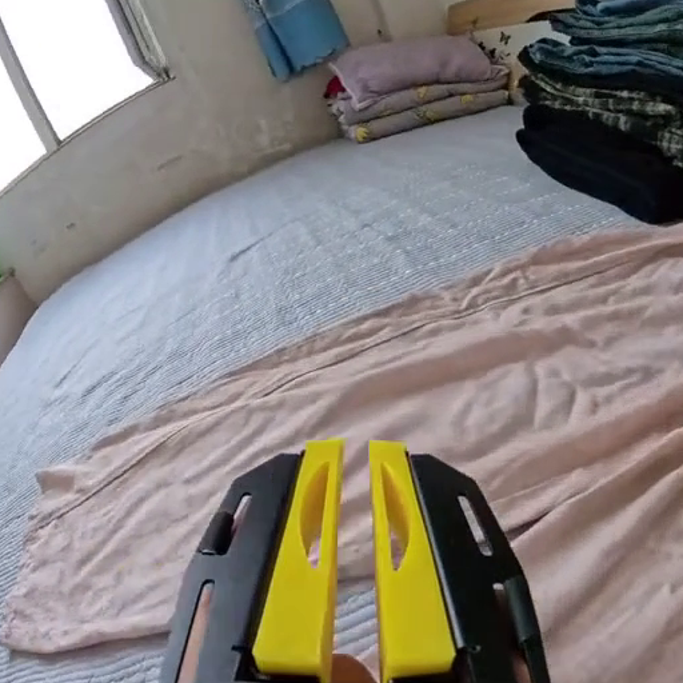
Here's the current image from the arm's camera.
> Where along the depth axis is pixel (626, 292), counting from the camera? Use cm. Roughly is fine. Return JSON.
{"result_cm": 33}
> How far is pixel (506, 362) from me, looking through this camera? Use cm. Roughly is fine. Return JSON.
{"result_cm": 31}
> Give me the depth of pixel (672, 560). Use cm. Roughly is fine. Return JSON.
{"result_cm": 13}
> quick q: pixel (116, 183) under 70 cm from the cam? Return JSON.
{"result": false}
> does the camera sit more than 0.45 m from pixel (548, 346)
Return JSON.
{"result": false}
